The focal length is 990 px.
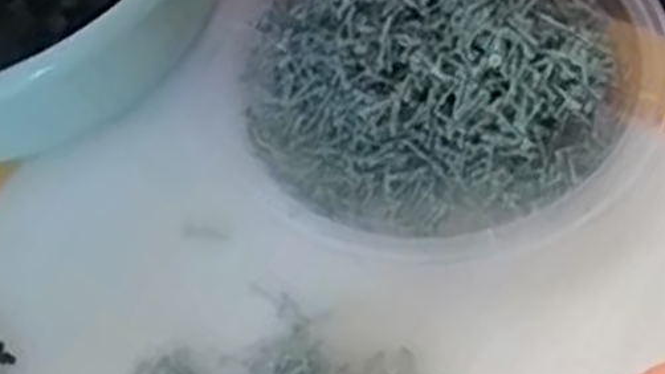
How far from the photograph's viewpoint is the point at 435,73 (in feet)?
1.63

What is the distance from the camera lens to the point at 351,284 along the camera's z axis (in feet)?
1.54

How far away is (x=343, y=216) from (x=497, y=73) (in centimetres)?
10.3

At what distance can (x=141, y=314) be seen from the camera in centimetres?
48.4

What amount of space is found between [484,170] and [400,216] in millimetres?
47

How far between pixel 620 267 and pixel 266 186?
0.585ft

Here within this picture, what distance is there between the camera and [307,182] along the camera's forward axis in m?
0.50

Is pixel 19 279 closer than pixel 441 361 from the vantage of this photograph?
No

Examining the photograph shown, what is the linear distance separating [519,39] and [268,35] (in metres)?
0.14

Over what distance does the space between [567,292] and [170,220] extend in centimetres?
19.9

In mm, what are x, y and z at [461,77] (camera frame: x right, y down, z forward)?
(65, -54, 490)

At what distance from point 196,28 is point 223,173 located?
0.332 feet

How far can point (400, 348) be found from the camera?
17.84 inches

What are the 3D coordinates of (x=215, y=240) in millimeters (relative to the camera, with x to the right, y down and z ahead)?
(-57, 26, 496)

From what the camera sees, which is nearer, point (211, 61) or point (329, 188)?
point (329, 188)

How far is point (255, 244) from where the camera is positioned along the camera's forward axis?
0.49 metres

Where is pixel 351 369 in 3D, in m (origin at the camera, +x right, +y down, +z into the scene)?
(0.009, 0.082, 0.450)

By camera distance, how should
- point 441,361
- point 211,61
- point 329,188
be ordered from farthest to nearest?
point 211,61, point 329,188, point 441,361

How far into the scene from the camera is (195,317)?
1.568 feet

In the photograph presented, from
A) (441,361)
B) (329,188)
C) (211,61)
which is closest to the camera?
(441,361)

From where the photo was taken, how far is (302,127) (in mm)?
512

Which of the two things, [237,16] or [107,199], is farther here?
[237,16]

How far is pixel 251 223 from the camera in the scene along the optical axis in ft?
1.63
